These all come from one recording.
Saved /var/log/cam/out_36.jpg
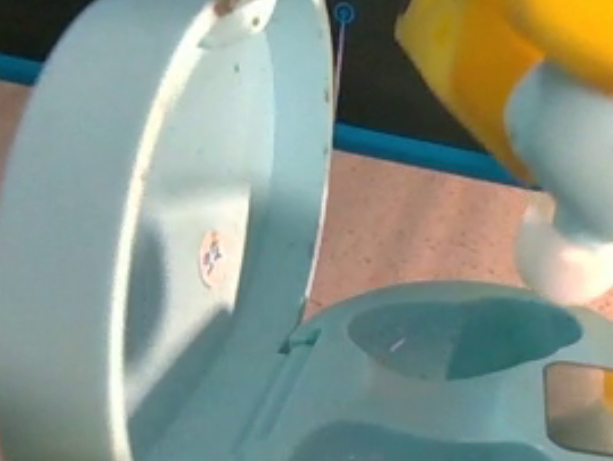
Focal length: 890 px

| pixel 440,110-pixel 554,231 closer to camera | pixel 554,231 |
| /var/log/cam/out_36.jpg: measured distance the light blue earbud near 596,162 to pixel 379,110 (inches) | 27 |
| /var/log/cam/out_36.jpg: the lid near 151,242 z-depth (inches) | 3 |
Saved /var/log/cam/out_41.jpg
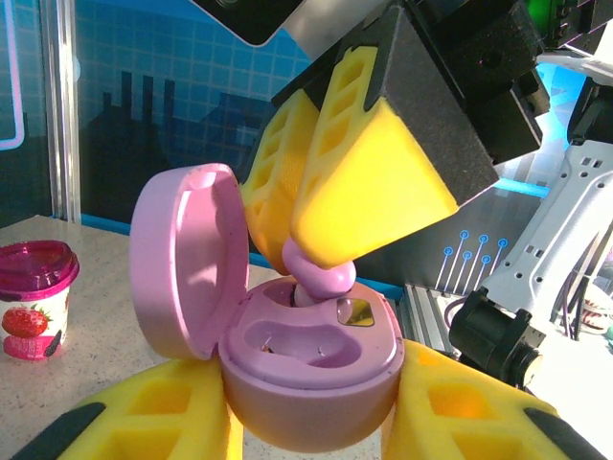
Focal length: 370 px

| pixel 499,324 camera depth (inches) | 15 |
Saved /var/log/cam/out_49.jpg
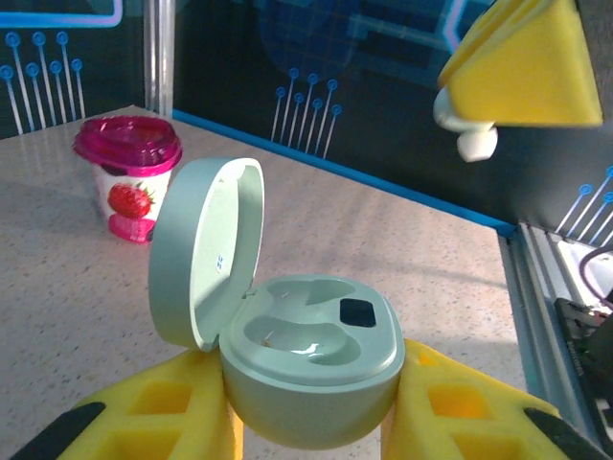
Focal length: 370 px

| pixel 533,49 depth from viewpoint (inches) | 4 |
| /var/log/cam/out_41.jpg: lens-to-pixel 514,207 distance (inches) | 27 |
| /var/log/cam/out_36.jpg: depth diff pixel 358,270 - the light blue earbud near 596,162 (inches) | 19 |
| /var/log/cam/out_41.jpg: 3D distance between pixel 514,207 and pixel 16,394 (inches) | 30 |
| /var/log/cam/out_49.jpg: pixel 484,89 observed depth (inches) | 4 |
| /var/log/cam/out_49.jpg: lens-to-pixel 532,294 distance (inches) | 19 |
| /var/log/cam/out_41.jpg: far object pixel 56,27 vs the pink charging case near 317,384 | pixel 56,27 |
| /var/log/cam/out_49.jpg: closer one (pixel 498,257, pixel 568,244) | pixel 498,257 |
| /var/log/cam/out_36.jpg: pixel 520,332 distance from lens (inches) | 4 |
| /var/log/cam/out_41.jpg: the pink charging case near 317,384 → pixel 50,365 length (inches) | 18 |
